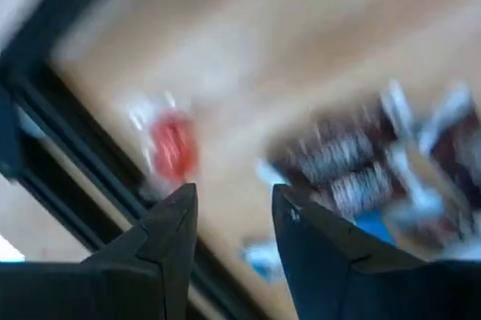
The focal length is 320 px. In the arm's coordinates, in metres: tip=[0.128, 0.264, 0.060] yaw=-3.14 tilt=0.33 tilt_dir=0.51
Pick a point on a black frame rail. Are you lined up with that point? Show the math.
Black frame rail: pixel (21, 83)
Spot straight below the gripper: (267, 116)
Offset right in the image ~ -0.139 m
Offset up in the image ~ 0.013 m
Image right, in the arm's axes = (cos(yaw), sin(yaw)) = (cos(-3.14), sin(-3.14)) = (-1.000, -0.002)
Image up, in the arm's axes = (-sin(yaw), cos(yaw)) = (0.002, -1.000)
Move = offset right * image right + offset up * image up = -0.139 * (-1.000, -0.002) + 0.013 * (0.002, -1.000) = (0.139, -0.013) m
Target = tip + move = (0.128, 0.264) + (0.139, -0.013) = (0.267, 0.251) m
Length of the move = sqrt(0.139**2 + (-0.013)**2) = 0.140 m
Lined up (within 0.02 m)? 0.140 >= 0.02, so no
